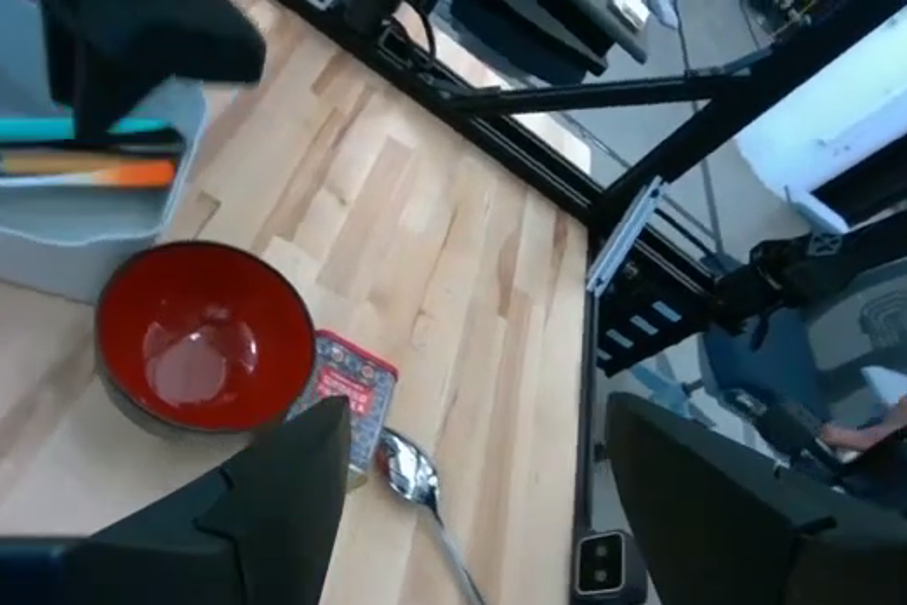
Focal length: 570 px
### Give your best guess for how wide the red bowl is.
About 11.2 cm across.

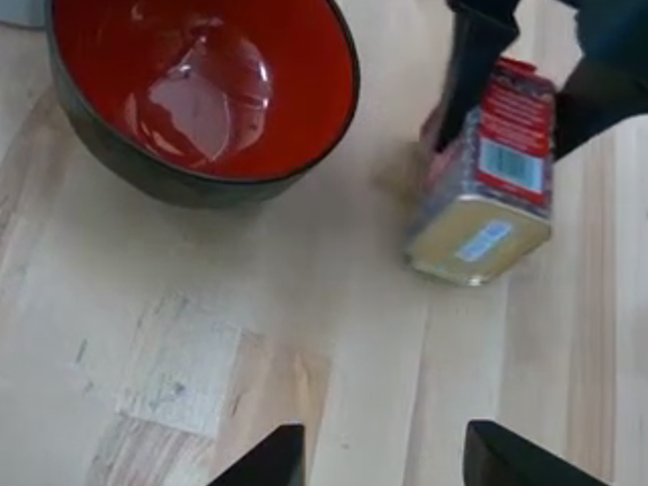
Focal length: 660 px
### Give your best guess for how wide the tin is.
About 5.3 cm across.

